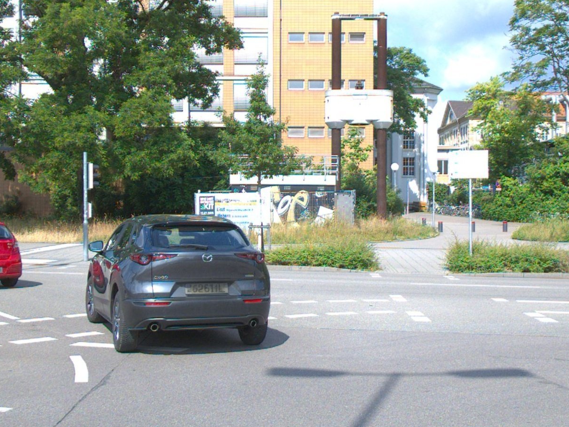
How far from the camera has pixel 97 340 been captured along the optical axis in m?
9.79

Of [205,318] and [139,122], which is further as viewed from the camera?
[139,122]

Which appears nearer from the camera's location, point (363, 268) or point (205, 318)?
point (205, 318)

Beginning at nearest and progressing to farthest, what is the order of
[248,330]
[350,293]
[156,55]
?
[248,330]
[350,293]
[156,55]

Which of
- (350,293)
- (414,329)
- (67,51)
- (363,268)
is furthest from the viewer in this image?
(67,51)

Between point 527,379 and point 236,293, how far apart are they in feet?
10.5

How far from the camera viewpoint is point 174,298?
8.11 metres

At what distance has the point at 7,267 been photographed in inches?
630

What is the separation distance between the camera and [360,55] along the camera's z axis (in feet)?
201

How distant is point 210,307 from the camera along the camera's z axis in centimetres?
820

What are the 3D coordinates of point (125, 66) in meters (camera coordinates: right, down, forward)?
(-7.61, -6.71, 36.50)

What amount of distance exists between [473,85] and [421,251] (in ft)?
117

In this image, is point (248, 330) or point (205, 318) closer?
point (205, 318)

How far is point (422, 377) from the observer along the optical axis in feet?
24.4

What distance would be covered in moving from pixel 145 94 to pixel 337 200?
32.9 ft

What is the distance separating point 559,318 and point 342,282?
24.3 ft

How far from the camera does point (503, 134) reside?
2221 inches

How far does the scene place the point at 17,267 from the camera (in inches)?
636

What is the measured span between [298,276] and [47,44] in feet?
62.0

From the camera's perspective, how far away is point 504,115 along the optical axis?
5669cm

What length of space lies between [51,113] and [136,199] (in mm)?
11888

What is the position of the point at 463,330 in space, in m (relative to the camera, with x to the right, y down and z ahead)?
(2.43, 1.52, 10.39)

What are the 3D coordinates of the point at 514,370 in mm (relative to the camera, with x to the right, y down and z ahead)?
(2300, 1491, 7624)
